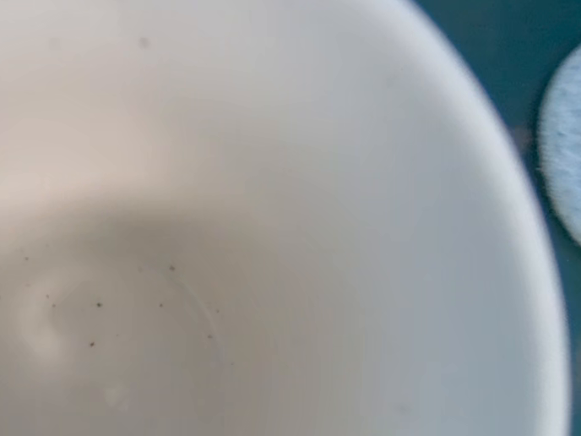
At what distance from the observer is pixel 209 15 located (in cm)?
6.1

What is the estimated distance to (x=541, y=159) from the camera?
31.6cm

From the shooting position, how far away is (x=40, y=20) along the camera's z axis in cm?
5.9

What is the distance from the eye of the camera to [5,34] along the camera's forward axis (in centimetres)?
5.8

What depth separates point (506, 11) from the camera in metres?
0.333
